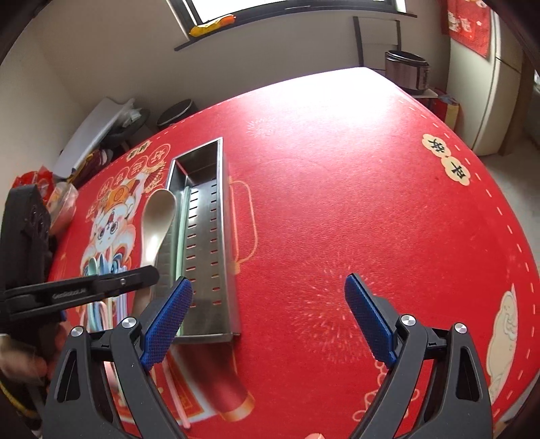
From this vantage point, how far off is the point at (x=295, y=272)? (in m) 0.208 metres
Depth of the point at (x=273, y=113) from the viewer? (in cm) 37.6 centimetres
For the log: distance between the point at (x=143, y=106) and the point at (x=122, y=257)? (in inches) 46.0 inches
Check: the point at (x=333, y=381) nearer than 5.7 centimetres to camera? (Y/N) N
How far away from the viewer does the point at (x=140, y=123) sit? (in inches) 34.3 inches
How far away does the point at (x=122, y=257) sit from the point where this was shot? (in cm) 29.7 centimetres
